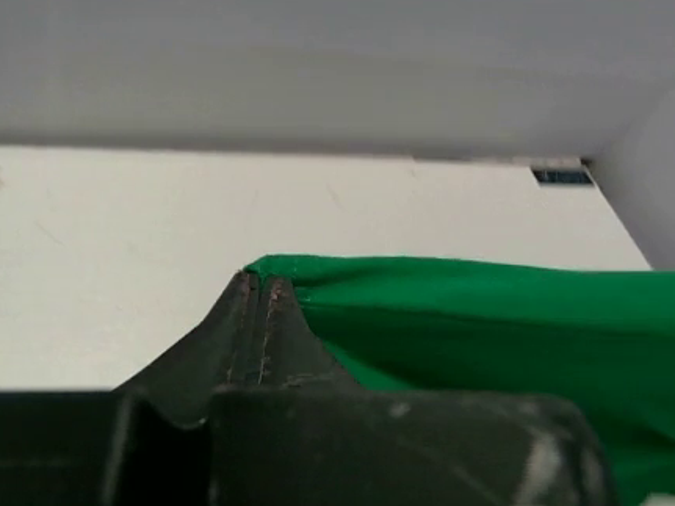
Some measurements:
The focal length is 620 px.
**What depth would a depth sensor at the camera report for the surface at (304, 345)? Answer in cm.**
~9.9 centimetres.

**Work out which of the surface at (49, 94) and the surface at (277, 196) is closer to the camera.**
The surface at (49, 94).

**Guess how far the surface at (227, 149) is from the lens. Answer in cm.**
~72.5 centimetres.

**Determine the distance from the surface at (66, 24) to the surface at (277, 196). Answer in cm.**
~28.9 centimetres.

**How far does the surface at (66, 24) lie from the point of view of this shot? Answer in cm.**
~53.0 centimetres.

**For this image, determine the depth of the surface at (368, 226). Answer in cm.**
~73.4 centimetres.

